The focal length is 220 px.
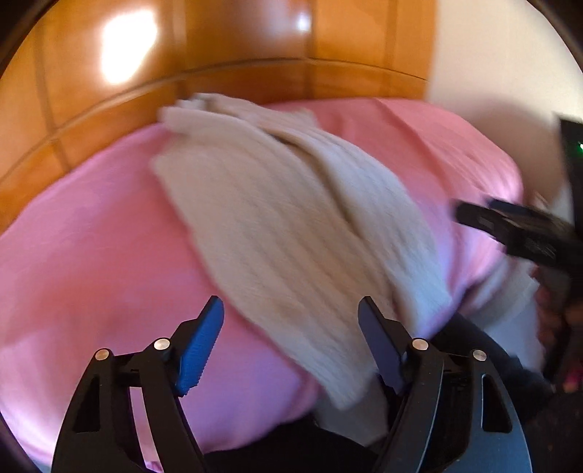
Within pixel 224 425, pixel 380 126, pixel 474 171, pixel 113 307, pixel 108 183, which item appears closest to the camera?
pixel 224 425

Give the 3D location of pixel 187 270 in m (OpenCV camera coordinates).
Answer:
(-0.089, 0.026, 0.176)

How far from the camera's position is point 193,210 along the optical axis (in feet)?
0.545

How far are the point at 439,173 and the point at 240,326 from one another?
37.2 centimetres

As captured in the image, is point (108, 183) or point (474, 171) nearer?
point (108, 183)

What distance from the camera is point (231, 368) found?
12.8cm

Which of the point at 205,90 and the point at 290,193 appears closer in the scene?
the point at 290,193

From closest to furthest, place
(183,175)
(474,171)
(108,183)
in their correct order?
(183,175) → (108,183) → (474,171)

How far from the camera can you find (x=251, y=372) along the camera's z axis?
5.03 inches

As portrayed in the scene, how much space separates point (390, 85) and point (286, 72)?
483 millimetres

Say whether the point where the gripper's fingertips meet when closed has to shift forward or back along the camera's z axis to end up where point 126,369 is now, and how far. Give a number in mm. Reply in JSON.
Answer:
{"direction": "back", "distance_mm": 77}

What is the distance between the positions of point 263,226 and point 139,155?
0.346 m

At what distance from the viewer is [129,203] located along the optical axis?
233 mm

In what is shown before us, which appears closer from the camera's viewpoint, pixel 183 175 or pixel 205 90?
pixel 183 175

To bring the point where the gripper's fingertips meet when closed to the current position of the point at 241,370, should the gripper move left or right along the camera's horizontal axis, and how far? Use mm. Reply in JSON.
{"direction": "left", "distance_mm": 33}

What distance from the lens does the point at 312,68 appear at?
535mm

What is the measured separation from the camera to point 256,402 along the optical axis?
11.7 centimetres

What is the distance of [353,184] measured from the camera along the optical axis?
176 mm

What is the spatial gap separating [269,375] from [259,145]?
18.6 centimetres

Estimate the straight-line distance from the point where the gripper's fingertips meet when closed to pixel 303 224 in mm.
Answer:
55

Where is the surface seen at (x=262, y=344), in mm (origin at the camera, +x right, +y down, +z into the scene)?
(-20, 71, 140)

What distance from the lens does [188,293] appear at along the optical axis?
16.2 centimetres

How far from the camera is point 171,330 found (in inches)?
5.53

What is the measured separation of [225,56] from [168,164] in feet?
1.406

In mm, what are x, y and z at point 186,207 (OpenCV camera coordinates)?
(-87, -27, 170)

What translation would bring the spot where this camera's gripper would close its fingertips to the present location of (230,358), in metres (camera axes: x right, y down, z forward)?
(-0.041, 0.045, 0.002)

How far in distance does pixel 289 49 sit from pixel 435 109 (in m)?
0.630
